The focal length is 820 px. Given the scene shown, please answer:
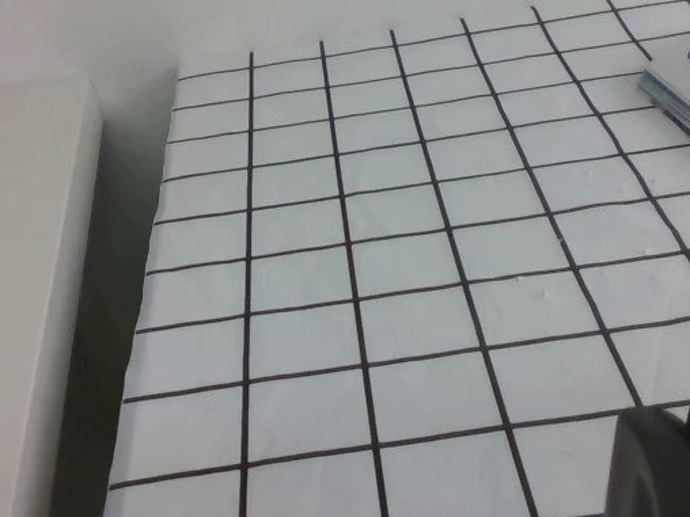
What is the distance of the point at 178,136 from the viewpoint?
0.516 metres

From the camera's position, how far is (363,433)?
312 millimetres

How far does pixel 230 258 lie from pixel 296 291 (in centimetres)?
4.7

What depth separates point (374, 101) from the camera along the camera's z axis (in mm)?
515

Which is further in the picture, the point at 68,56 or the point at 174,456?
the point at 68,56

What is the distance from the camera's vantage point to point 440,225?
407 millimetres

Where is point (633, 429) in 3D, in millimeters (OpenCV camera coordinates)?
(36, 22, 104)

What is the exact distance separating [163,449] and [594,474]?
0.525 feet

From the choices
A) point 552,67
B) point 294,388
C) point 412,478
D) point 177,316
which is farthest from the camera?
point 552,67

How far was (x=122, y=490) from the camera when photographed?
0.306 meters

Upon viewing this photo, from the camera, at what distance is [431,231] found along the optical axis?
15.91 inches

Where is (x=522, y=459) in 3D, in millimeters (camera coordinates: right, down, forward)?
(63, 72, 293)

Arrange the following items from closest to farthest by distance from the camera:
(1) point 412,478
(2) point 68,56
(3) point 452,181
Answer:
(1) point 412,478
(3) point 452,181
(2) point 68,56

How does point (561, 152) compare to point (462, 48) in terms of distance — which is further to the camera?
point (462, 48)

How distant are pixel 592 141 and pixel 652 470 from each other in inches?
14.88

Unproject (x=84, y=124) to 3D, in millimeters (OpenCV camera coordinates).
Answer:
(-174, -90, 552)

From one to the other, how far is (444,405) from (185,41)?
37.0 cm

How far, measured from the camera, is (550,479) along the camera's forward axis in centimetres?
28.5

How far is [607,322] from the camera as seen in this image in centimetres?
34.0

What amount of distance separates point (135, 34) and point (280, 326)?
30.3cm

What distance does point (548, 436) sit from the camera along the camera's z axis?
299 mm

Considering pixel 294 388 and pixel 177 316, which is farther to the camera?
pixel 177 316

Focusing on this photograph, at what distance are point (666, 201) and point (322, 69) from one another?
0.837ft
